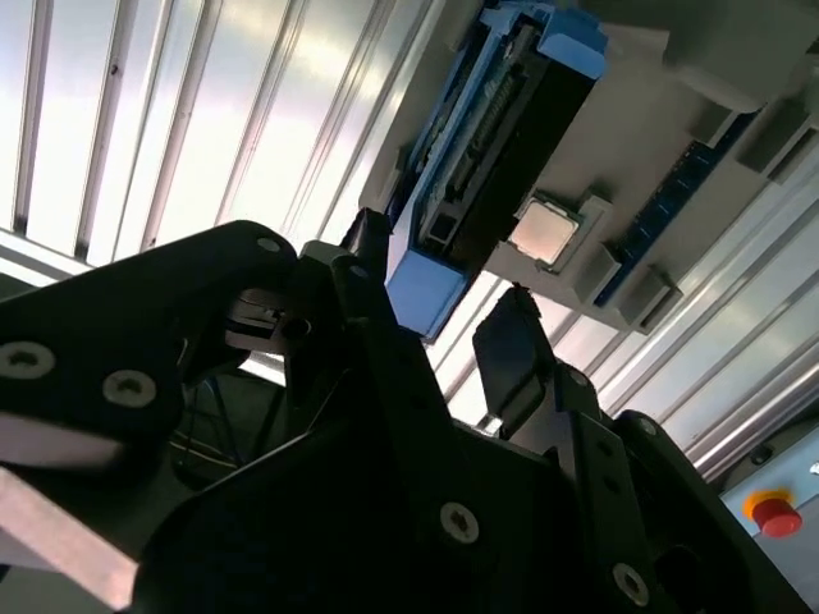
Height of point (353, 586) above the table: 26.8 cm
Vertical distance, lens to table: 30.0 cm
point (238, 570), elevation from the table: 27.0 cm
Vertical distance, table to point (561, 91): 15.7 cm
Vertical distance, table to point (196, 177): 0.0 cm
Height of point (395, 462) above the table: 25.3 cm
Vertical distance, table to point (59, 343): 25.0 cm
